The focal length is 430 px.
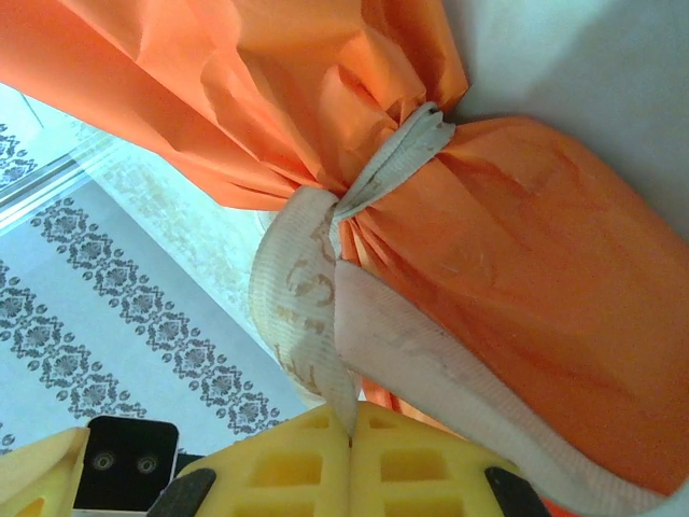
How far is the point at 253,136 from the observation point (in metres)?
0.092

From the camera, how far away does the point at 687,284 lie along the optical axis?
0.084 metres

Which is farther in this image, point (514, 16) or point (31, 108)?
point (31, 108)

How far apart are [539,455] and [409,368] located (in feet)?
0.091

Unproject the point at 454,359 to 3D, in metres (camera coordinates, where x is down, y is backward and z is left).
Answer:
(0.019, -0.084, -0.022)

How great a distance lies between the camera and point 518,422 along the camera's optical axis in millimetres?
78

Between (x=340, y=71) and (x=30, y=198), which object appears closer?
(x=340, y=71)

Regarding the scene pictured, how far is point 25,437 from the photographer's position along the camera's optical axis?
57.7 cm

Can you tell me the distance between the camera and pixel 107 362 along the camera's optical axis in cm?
63.0

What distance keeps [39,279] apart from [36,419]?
20.4cm

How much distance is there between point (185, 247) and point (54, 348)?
313 millimetres

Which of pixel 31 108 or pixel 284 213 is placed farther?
pixel 31 108

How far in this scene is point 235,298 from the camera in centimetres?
49.0

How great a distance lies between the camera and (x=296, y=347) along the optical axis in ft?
0.259

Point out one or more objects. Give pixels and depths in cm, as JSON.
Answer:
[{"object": "beige ribbon", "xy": [393, 162], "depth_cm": 9.0}]

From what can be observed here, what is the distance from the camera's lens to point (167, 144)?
101 millimetres

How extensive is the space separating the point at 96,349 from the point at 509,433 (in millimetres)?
692

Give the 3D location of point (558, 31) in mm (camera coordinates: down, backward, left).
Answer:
(-45, -81, -41)
